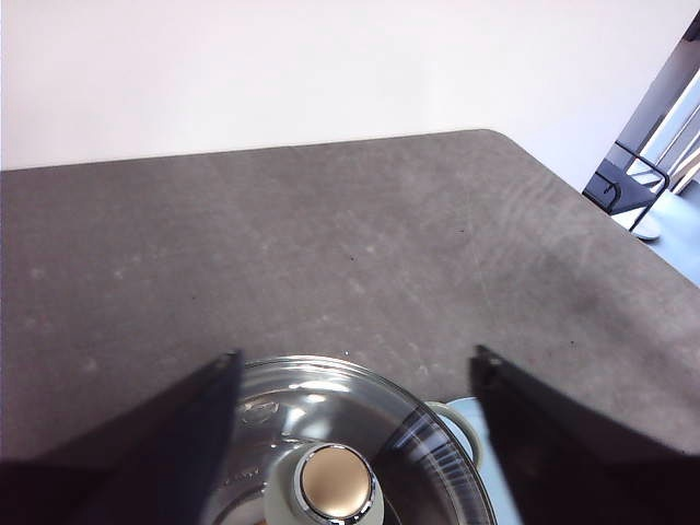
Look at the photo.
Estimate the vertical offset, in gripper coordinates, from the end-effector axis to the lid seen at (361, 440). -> down by 20.5 cm
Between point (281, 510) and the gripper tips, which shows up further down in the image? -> point (281, 510)
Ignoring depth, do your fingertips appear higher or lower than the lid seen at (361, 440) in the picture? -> higher
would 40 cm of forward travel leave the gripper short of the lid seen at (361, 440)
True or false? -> false
